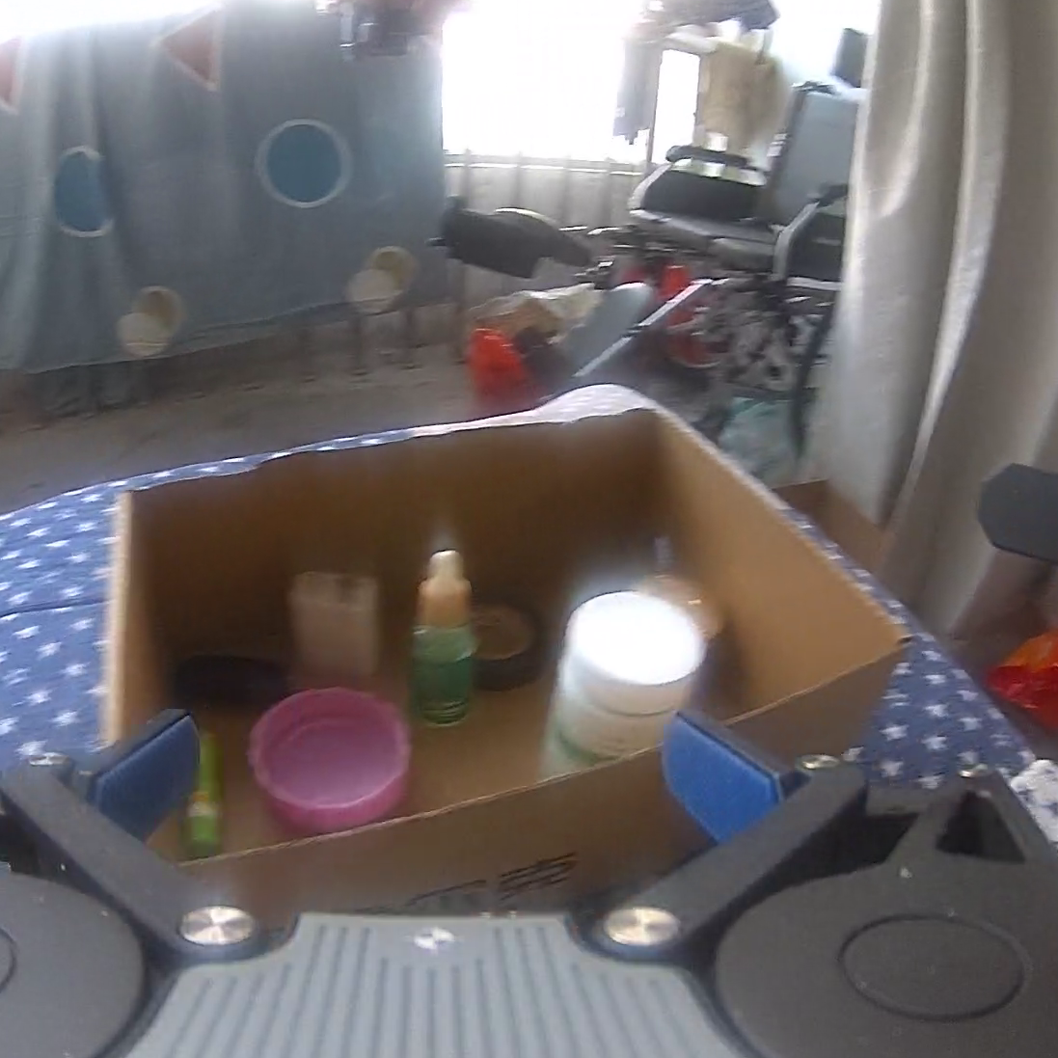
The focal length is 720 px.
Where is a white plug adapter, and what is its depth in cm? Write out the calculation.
Pixel: (334, 625)
Endpoints: (291, 631), (379, 627)
Apparent size = sqrt((379 - 291)^2 + (631 - 627)^2) = 88 px
True size: about 4.9 cm
Distance from the camera = focal length * true size / apparent size = 720 * 4.9 / 88 = 40.1 cm
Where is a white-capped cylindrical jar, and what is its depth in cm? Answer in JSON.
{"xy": [628, 673], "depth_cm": 25.2}
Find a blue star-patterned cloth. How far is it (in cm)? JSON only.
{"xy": [30, 625], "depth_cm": 42.3}
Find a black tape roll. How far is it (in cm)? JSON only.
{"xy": [507, 649], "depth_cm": 40.4}
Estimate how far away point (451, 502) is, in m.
0.41
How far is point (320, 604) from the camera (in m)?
0.38
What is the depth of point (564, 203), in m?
1.91
